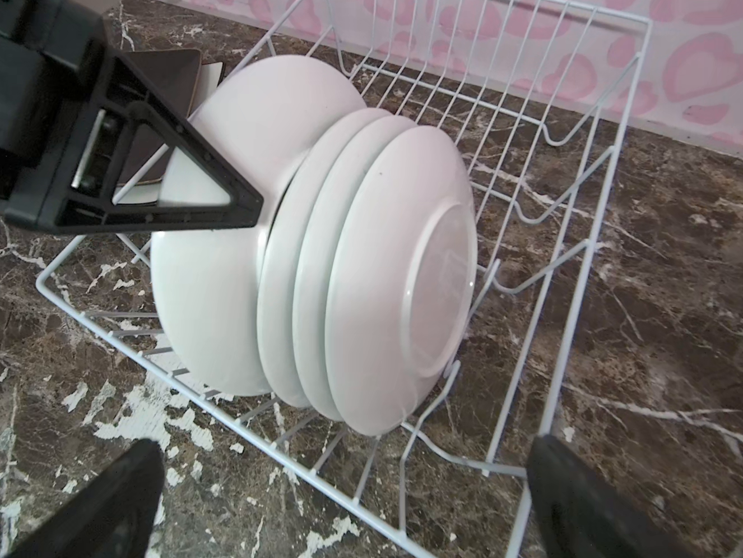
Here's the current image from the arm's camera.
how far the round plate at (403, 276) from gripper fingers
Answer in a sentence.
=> I estimate 12.4 centimetres.
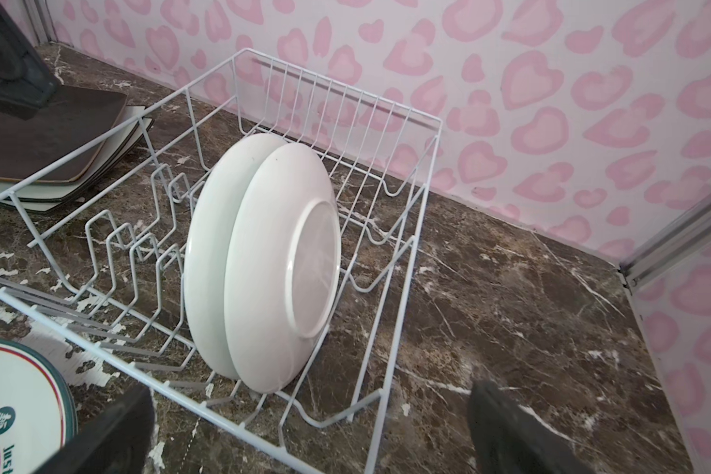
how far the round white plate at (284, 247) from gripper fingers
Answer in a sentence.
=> I estimate 14.4 centimetres.
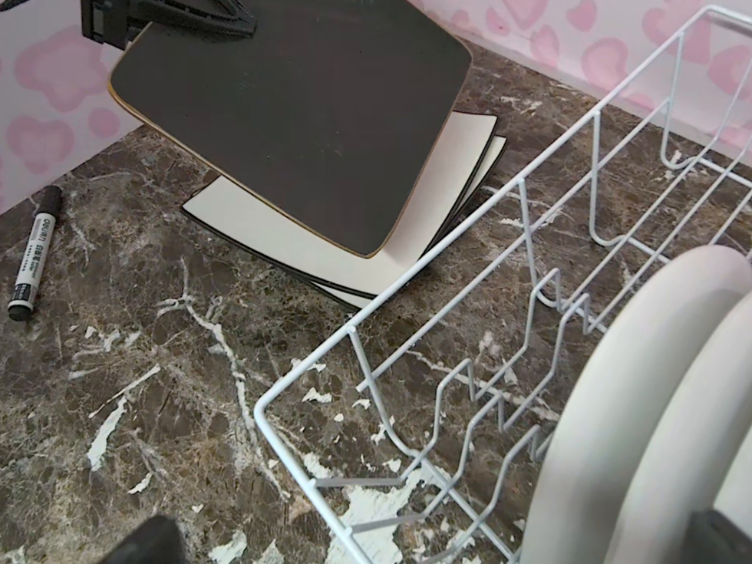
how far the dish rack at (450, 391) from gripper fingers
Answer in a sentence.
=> I estimate 28.1 centimetres.
